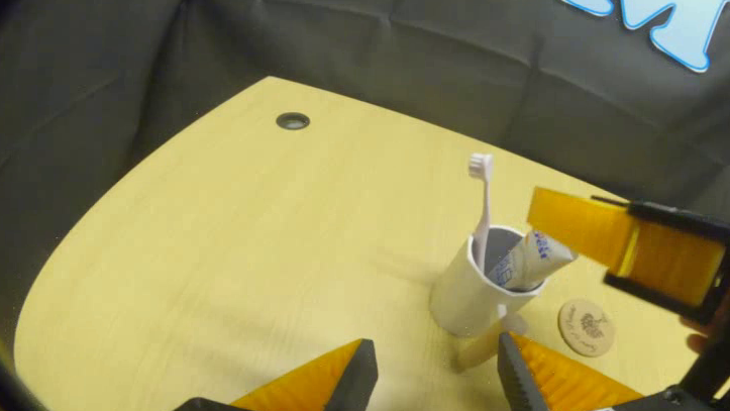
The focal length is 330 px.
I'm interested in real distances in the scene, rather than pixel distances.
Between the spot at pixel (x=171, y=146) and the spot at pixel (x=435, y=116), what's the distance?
About 52.7 centimeters

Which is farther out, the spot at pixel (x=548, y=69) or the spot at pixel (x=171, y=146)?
The spot at pixel (x=548, y=69)

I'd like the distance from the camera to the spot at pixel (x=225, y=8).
About 59.7 centimeters

